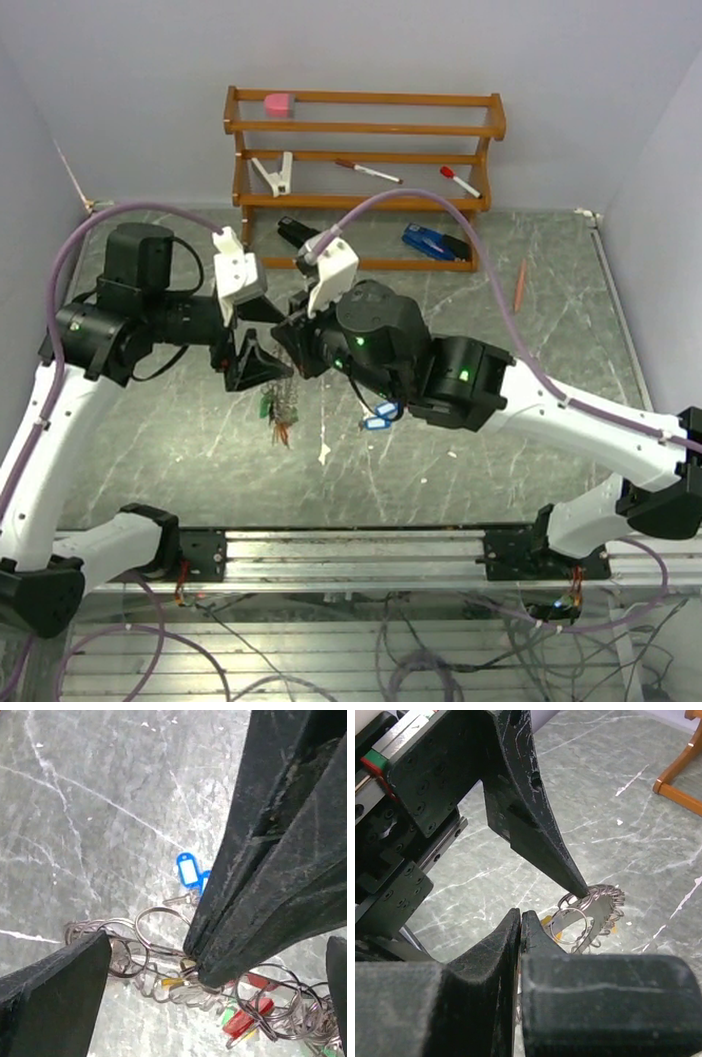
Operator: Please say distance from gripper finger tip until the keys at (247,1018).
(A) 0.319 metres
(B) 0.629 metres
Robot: (A)
